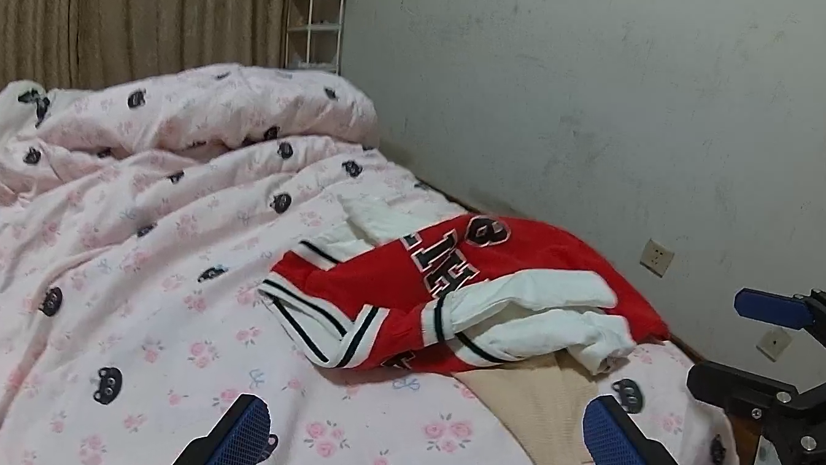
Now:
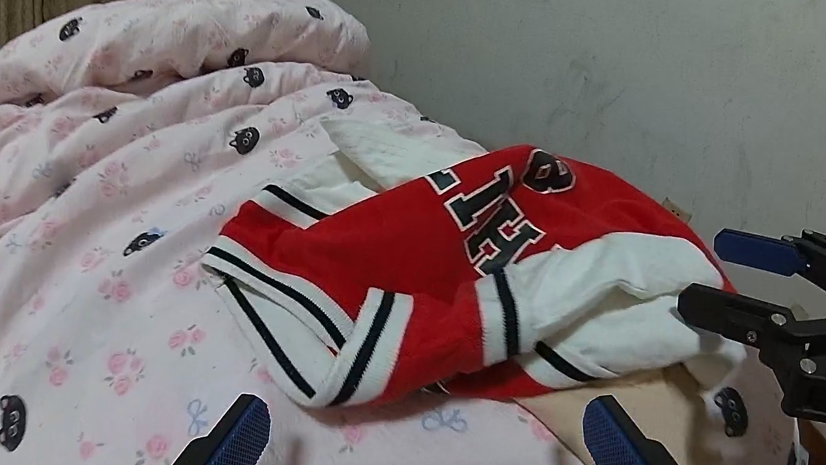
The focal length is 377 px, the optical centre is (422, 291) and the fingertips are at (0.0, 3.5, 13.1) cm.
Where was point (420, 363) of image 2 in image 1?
[387, 343]
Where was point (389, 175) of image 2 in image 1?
[381, 236]
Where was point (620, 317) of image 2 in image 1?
[519, 322]
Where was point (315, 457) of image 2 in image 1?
[327, 401]
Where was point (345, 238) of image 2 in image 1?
[350, 276]
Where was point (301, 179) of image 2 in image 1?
[324, 237]
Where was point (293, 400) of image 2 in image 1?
[316, 365]
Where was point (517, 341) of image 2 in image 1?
[442, 331]
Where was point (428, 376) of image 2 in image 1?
[391, 350]
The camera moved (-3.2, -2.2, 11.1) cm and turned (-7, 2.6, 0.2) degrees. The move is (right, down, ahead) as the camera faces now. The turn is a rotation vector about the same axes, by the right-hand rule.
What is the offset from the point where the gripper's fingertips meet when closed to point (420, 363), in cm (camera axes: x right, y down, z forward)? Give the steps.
Match in image 1: (387, 343)
Lens distortion: small
With the camera's turn undone = (387, 343) rotated by (7, -2.6, -0.2) degrees = (370, 297)
Shift in y = 297 - 363 = -66 px
Pixels from centre = 297 - 291 = 6 px
Depth = (focal length · move down - pixels from centre · move ahead) / shift = (377 · (-2.2) - 6 · 11.1) / (-66) = (-829.4 - 66.6) / (-66) = -896 / (-66) = 13.6 cm
Right of the camera = (x - centre x) · depth / focal length = (420 - 422) · 13.6 / 377 = -0.1 cm
Down from the camera = (y - centre y) · depth / focal length = (363 - 291) · 13.6 / 377 = 2.6 cm
From the fingertips = (right, down, depth) - fingertips = (-0.1, 2.6, 13.6) - (0.0, 3.5, 13.1) = (-0.1, -0.9, 0.5) cm
Would the fingertips close on that exact spot? maybe
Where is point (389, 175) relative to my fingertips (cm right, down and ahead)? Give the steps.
Match in image 1: (381, 236)
Lens distortion: small
With the camera's turn undone = (381, 236) rotated by (7, -2.6, -0.2) degrees = (362, 188)
Shift in x = 362 - 389 = -27 px
Pixels from centre = 362 - 422 = -60 px
Depth = (focal length · move right - pixels from centre · move ahead) / shift = (377 · (-3.2) - (-60) · 11.1) / (-27) = (-1206.4 - (-666)) / (-27) = -540.4 / (-27) = 20.0 cm
Right of the camera = (x - centre x) · depth / focal length = (389 - 422) · 20.0 / 377 = -1.8 cm
Down from the camera = (y - centre y) · depth / focal length = (175 - 291) · 20.0 / 377 = -6.2 cm
From the fingertips = (right, down, depth) - fingertips = (-1.8, -6.2, 20.0) - (0.0, 3.5, 13.1) = (-1.8, -9.7, 6.9) cm
Would the fingertips close on that exact spot? no
